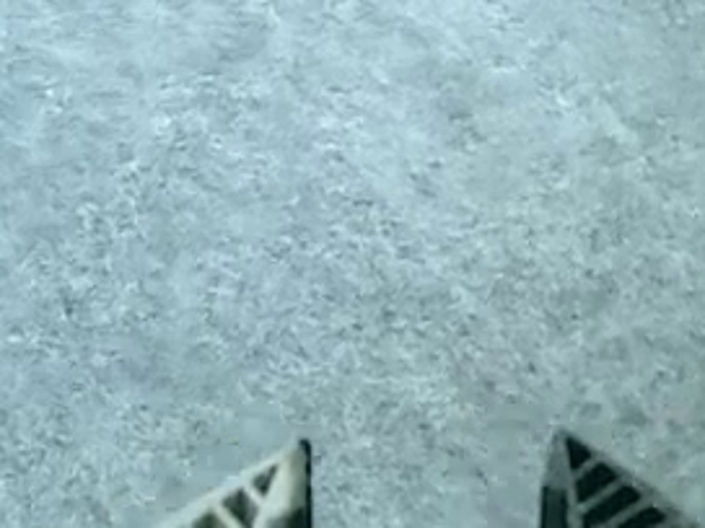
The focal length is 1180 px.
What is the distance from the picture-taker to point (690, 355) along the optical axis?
0.873 ft

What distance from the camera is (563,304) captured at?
0.274 meters

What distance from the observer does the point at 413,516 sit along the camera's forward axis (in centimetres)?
24.2

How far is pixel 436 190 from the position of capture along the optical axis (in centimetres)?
29.2

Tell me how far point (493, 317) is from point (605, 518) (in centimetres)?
15.9

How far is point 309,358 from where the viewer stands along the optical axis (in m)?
0.264

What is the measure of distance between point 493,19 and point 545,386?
0.119 meters

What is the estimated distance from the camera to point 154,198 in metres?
0.289

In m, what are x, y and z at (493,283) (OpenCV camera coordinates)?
(0.034, 0.005, 0.277)

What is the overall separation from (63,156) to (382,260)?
8.4cm

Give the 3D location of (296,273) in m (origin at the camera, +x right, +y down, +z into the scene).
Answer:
(-0.013, 0.002, 0.277)

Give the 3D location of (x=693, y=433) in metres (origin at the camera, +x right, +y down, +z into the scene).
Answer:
(0.075, 0.037, 0.254)

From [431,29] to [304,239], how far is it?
0.265 ft

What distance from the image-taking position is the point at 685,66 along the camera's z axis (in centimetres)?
32.1

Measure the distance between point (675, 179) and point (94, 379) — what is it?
0.495 feet

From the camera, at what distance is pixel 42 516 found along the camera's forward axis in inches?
9.54

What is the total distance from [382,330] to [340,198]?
4.0 centimetres

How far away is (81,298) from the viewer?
0.272 m
